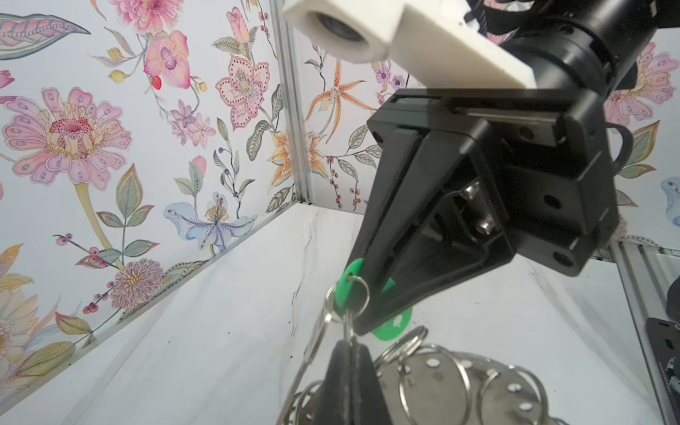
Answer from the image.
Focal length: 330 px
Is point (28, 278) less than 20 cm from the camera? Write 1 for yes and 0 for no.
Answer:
0
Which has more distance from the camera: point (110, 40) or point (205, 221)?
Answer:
Point (205, 221).
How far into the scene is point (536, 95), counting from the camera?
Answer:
Roughly 10.8 cm.
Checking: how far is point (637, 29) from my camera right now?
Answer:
Roughly 14.4 cm.
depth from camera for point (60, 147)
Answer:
Roughly 48.1 cm.
